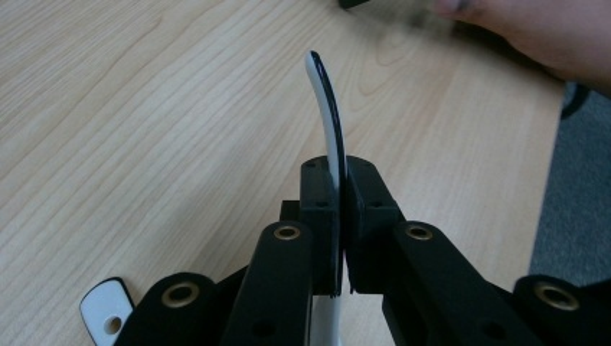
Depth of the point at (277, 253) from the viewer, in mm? About 67 mm from the camera.
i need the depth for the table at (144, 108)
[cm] 16.5 cm from the camera.
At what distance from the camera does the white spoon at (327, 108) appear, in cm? It's roughly 9.6 cm from the lens.
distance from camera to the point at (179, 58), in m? It's 0.182 m away.
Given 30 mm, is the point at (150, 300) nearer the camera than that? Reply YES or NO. NO.
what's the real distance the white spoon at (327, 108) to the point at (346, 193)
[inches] Roughly 1.1 in in a straight line.
